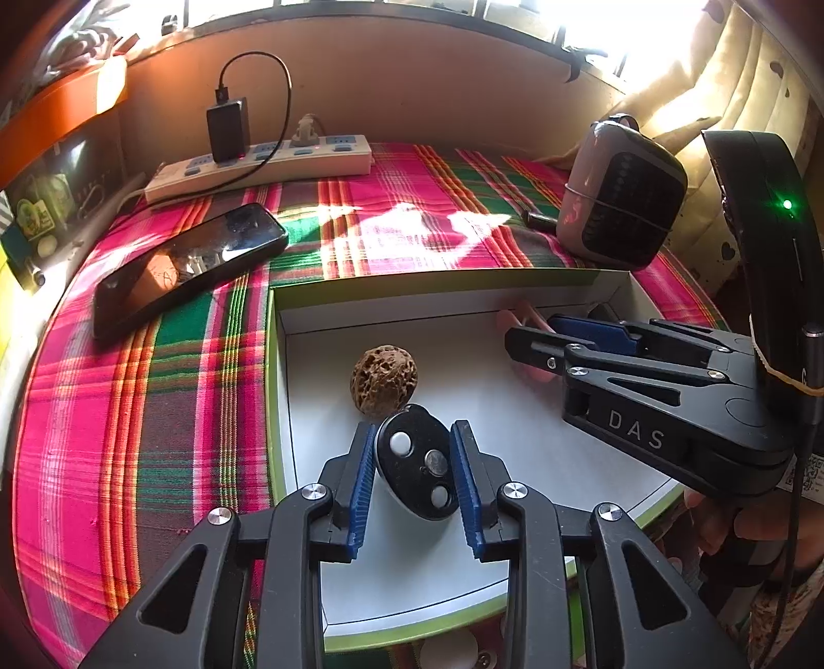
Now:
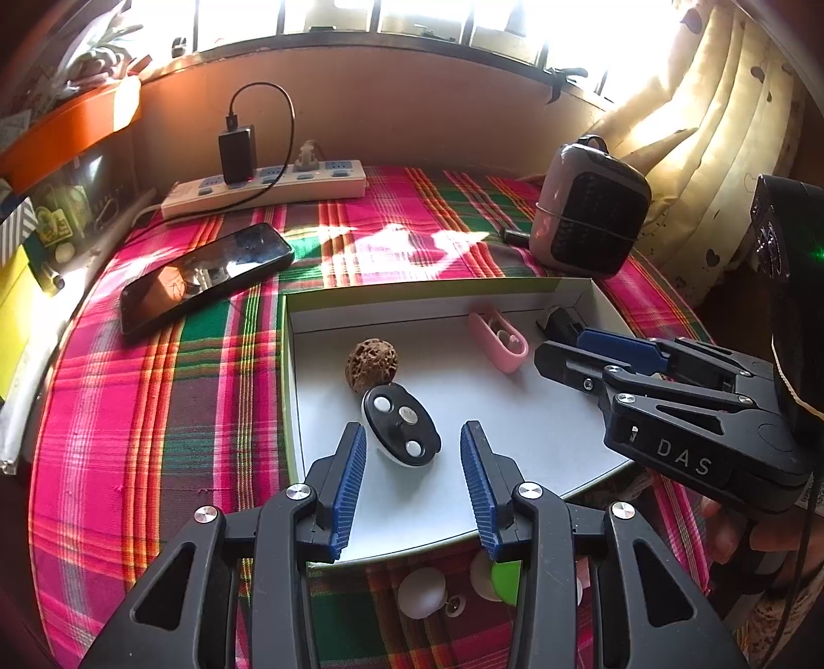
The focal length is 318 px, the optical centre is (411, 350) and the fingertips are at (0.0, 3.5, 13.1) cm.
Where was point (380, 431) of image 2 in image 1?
[395, 480]
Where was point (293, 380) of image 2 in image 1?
[285, 395]
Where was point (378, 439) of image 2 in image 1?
[393, 490]
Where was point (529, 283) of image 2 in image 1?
[562, 275]
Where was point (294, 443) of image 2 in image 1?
[285, 475]
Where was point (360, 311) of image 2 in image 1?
[367, 307]
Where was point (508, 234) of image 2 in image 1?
[531, 218]
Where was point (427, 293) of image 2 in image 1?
[446, 285]
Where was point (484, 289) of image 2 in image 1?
[513, 281]
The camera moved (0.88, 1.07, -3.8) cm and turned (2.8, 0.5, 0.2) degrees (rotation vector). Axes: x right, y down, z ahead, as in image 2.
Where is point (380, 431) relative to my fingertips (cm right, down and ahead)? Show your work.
Match in image 1: (395, 480)
Lens distortion: small
Corrected for the turn = (395, 480) rotated by (-2.8, -0.5, -0.2) degrees = (392, 499)
Shift in y = 499 − 431 = 68 px
Pixels from centre = 499 − 350 = 149 px
Depth = (focal length × move down − pixels from centre × move ahead) / shift = (318 × 1.07 − 149 × (-3.8)) / 68 = (340.26 − (-566.2)) / 68 = 906.46 / 68 = 13.3 cm
Right of the camera ≈ -1.4 cm
Down from the camera ≈ 3.5 cm
From the fingertips = (right, down, depth) − fingertips = (-1.4, 3.5, 13.3) − (0.0, 3.5, 13.1) = (-1.4, 0.0, 0.2) cm
Between the fingers? yes
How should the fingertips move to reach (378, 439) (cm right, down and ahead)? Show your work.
Match in image 1: (393, 490)
Lens distortion: small
Corrected for the turn = (393, 490) rotated by (-2.8, -0.5, -0.2) degrees = (390, 509)
Shift in y = 509 − 439 = 70 px
Pixels from centre = 509 − 350 = 159 px
Depth = (focal length × move down − pixels from centre × move ahead) / shift = (318 × 1.07 − 159 × (-3.8)) / 70 = (340.26 − (-604.2)) / 70 = 944.46 / 70 = 13.5 cm
Right of the camera ≈ -1.5 cm
Down from the camera ≈ 3.9 cm
From the fingertips = (right, down, depth) − fingertips = (-1.5, 3.9, 13.5) − (0.0, 3.5, 13.1) = (-1.5, 0.4, 0.4) cm
Between the fingers? yes
